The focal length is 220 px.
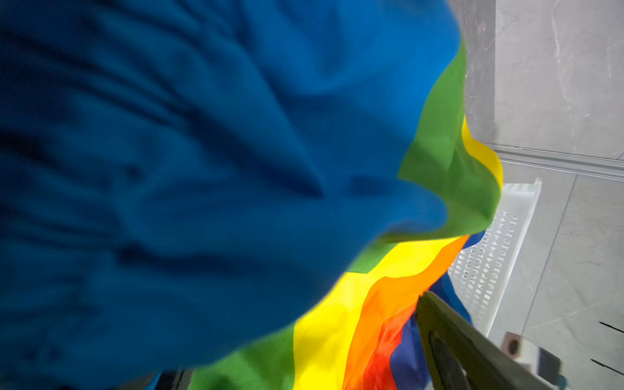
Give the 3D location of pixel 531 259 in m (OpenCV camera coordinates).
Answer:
(0.589, 0.182, 0.582)

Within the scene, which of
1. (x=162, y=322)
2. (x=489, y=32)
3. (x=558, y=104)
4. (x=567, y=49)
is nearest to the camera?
(x=162, y=322)

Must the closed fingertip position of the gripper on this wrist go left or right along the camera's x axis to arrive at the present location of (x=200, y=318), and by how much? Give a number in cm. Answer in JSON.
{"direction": "left", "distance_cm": 3.8}

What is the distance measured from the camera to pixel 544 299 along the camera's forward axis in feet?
1.80

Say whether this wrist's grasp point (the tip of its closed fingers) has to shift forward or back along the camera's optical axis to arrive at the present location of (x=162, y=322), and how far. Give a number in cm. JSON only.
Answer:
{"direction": "back", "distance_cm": 2.3}

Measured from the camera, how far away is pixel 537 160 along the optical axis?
0.61m

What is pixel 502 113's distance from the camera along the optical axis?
0.52 m

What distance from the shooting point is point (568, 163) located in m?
0.57

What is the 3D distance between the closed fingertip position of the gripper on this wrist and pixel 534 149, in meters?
0.81

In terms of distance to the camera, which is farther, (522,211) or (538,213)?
(538,213)

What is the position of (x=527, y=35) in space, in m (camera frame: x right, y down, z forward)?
(0.340, -0.222, 0.341)

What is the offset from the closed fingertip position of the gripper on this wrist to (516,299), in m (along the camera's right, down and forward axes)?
(0.547, 0.230, 0.485)

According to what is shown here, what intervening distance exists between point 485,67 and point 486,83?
46 millimetres

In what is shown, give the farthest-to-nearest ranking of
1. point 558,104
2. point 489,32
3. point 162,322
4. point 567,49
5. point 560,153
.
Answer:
point 560,153, point 558,104, point 567,49, point 489,32, point 162,322

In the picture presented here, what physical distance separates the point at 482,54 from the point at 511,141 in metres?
0.43

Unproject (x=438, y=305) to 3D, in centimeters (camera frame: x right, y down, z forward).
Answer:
(4.8, 4.2, 8.2)

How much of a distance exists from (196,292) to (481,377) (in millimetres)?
90

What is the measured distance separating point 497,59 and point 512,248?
31.4 centimetres

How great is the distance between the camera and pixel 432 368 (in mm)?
83

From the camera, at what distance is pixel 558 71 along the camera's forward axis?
1.231 ft

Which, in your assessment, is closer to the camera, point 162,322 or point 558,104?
point 162,322

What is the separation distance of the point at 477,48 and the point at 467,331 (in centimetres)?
35.5

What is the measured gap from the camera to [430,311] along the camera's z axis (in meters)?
0.08

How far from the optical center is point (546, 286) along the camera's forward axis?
55.3 cm

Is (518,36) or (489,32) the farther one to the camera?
(518,36)

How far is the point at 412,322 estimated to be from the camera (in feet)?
0.67
